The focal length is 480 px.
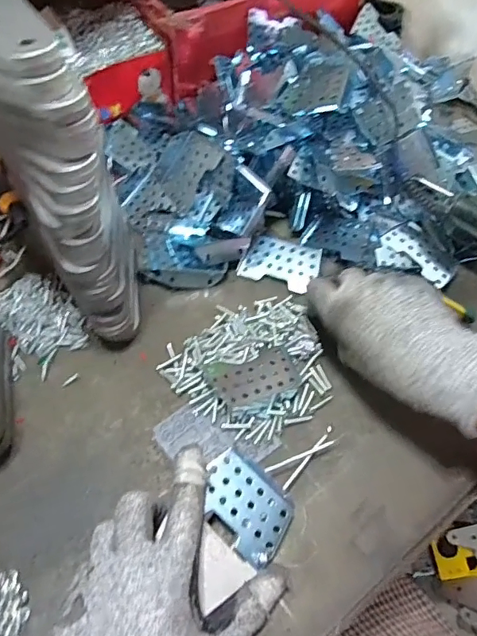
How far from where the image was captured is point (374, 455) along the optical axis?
1.154ft

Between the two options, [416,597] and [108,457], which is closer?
[108,457]

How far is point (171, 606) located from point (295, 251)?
0.301 meters

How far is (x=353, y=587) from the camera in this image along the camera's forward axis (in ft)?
0.996

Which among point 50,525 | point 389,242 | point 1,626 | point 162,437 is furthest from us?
point 389,242

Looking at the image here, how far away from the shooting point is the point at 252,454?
0.350 meters

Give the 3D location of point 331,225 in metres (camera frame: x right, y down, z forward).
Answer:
(0.091, -0.090, 0.466)

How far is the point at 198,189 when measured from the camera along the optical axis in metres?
0.457

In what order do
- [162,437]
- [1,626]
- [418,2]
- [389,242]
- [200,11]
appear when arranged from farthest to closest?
[418,2]
[200,11]
[389,242]
[162,437]
[1,626]

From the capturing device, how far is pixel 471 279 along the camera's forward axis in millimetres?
452

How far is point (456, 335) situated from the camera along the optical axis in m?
0.307

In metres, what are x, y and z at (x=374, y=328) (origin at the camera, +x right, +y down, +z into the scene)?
(0.093, 0.007, 0.326)

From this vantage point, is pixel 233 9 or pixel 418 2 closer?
pixel 233 9

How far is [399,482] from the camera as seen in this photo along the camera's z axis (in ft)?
1.120

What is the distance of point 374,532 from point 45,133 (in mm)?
321

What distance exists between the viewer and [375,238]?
1.475 ft

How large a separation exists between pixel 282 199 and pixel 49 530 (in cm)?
35.1

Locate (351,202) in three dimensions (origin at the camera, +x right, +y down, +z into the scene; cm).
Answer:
(10.8, -11.0, 45.4)

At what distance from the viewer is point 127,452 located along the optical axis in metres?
0.349

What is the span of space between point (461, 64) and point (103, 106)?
1.535 feet

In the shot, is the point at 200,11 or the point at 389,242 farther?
the point at 200,11

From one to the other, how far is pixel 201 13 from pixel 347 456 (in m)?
0.479

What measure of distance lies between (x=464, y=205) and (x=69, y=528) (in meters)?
0.419
